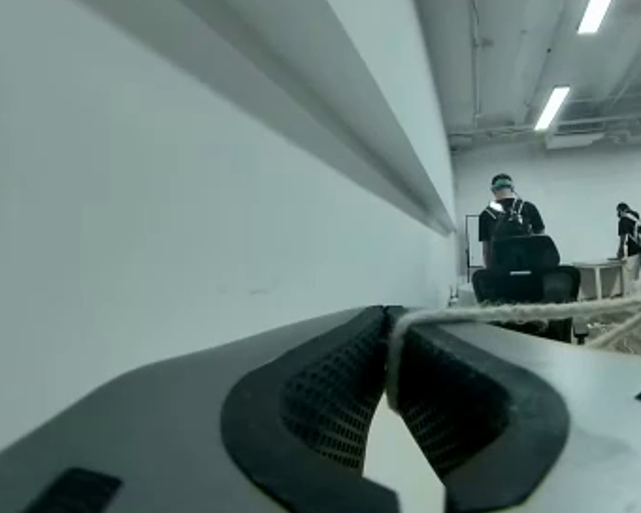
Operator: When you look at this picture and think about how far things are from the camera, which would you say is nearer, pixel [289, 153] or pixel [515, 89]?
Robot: pixel [289, 153]
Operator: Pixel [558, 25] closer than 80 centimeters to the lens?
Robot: no
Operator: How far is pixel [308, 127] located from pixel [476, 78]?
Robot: 322 centimeters
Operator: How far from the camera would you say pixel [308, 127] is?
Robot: 61 centimeters
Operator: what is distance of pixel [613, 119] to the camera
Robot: 279 centimeters
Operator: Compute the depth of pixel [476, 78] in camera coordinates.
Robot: 257 centimeters
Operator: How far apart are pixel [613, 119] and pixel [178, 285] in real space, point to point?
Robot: 587 centimeters
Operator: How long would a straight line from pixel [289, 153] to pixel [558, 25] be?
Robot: 338 centimeters
